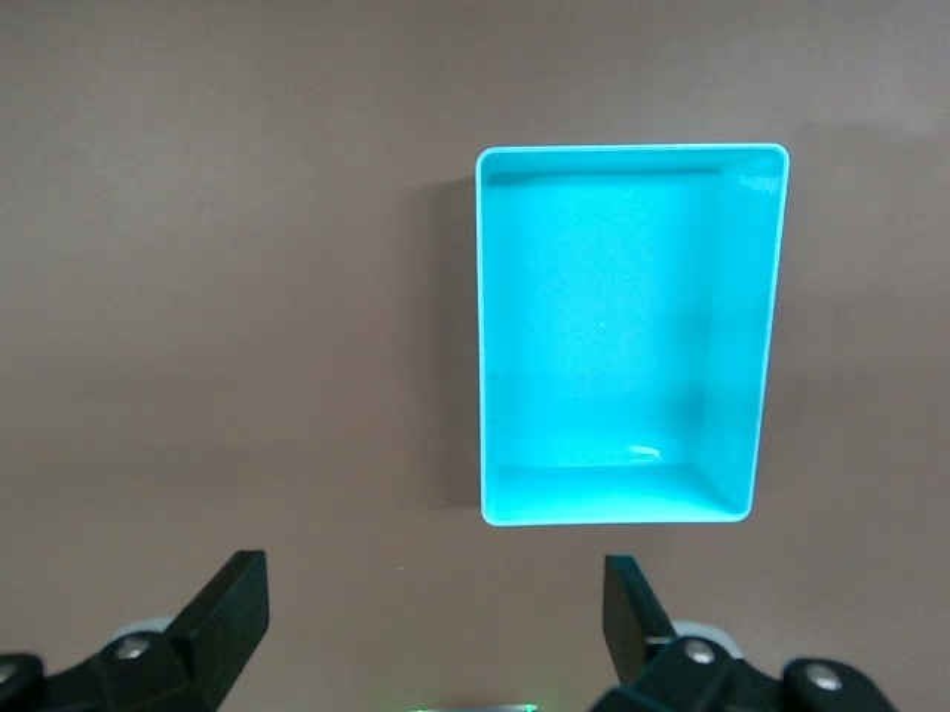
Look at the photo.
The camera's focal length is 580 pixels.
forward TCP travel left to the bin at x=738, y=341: 34.0 centimetres
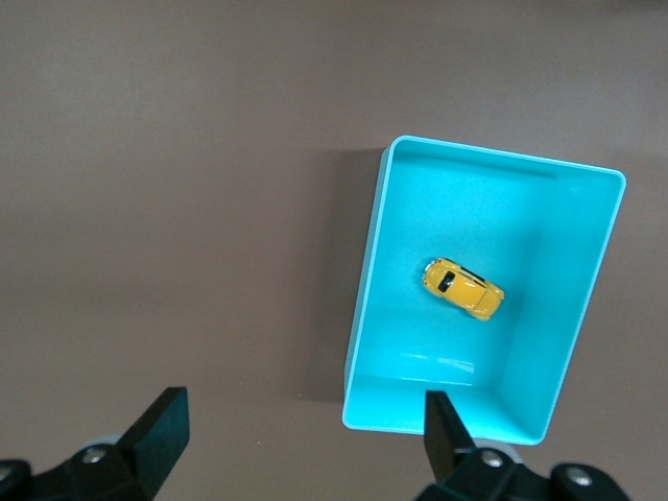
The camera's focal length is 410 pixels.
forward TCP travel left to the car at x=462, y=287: 31.9 centimetres
